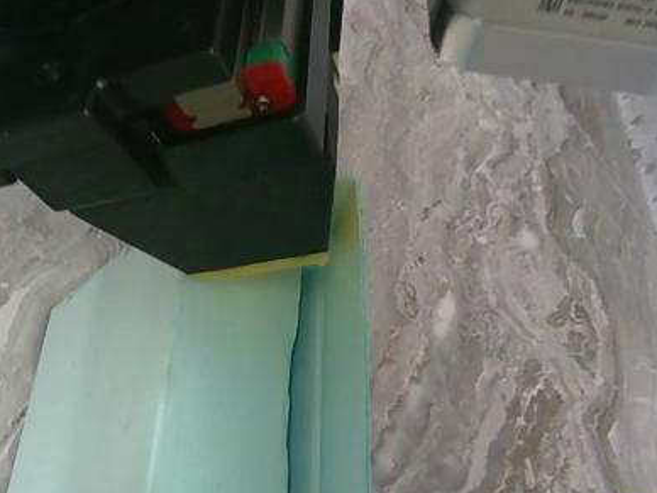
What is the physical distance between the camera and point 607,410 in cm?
41.4

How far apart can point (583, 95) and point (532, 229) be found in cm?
19.6

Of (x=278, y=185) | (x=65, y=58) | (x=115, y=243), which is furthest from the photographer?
(x=115, y=243)

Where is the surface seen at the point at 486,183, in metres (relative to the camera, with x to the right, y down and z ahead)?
(0.105, -0.041, 0.444)

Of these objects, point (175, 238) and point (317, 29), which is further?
point (175, 238)

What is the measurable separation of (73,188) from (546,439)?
33.7cm

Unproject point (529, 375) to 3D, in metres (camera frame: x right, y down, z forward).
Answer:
(0.118, 0.076, 0.386)

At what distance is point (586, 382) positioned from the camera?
16.33 inches

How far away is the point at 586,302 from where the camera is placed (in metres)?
0.453

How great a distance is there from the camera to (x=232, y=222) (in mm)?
137

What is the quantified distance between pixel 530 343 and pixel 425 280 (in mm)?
84

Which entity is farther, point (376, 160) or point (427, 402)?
point (376, 160)

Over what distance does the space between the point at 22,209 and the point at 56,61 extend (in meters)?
0.183

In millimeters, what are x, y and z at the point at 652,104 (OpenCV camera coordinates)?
(302, -132, 625)

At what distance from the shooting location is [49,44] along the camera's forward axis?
3.85 inches

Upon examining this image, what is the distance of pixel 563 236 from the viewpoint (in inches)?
18.56

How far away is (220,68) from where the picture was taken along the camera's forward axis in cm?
8.6

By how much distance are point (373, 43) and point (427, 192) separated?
110 mm

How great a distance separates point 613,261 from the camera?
49.7cm

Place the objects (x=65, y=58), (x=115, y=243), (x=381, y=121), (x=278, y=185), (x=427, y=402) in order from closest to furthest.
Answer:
(x=65, y=58)
(x=278, y=185)
(x=115, y=243)
(x=427, y=402)
(x=381, y=121)

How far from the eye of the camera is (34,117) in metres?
0.089

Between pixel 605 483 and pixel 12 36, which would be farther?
pixel 605 483

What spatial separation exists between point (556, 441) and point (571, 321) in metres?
0.091
